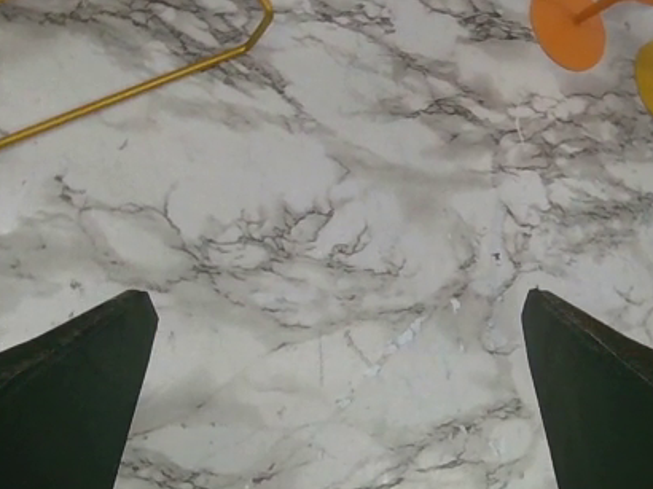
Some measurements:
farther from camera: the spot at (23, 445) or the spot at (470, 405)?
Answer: the spot at (470, 405)
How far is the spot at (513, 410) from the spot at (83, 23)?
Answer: 34.3 cm
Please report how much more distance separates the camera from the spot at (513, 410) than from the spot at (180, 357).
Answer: 7.4 cm
